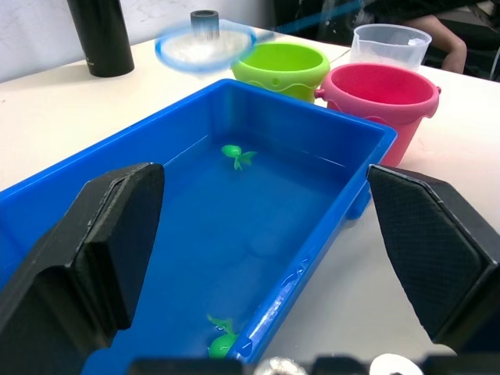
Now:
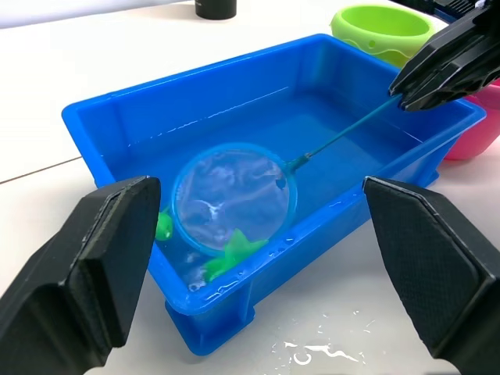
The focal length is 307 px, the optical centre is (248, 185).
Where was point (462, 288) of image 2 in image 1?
on the gripper
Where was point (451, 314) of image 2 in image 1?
on the gripper
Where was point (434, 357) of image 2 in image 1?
on the gripper
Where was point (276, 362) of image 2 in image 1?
out of view
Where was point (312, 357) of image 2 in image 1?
out of view
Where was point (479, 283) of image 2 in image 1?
on the gripper
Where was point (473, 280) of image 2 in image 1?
on the gripper
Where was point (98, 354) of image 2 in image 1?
on the gripper
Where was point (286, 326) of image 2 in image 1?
out of view
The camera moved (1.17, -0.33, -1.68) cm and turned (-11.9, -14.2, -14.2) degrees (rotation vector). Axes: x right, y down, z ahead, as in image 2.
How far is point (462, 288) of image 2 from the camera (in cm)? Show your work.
In image 1: it moves with the camera, so can't triangulate
Depth: about 5.9 cm
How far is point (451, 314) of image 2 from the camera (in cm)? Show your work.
In image 1: it moves with the camera, so can't triangulate
Depth: about 6.0 cm
